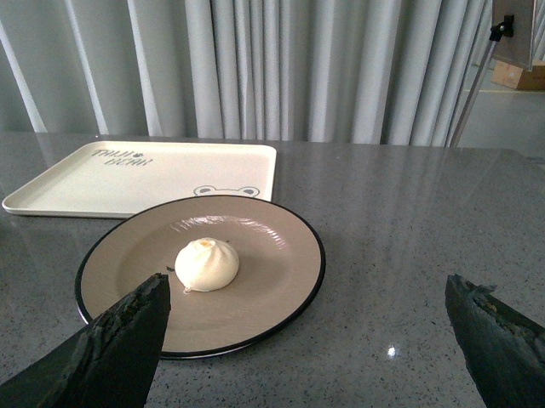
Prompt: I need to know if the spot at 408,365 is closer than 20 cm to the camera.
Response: no

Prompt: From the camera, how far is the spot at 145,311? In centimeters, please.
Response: About 8.4 cm from the camera.

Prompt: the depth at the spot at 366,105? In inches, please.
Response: It's 27.1 in away.

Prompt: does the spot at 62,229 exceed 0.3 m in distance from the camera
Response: yes

